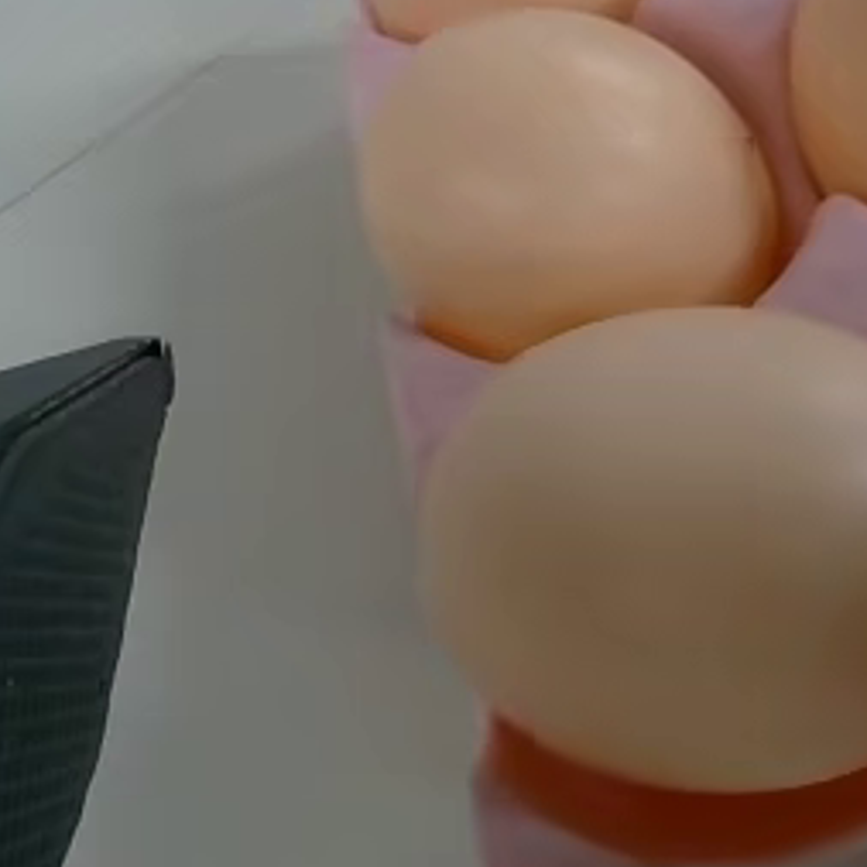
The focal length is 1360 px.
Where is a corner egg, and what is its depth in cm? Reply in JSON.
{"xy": [724, 546], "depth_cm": 9.4}
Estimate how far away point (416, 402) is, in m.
0.127
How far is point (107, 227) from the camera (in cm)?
19.6
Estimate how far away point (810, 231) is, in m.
0.133
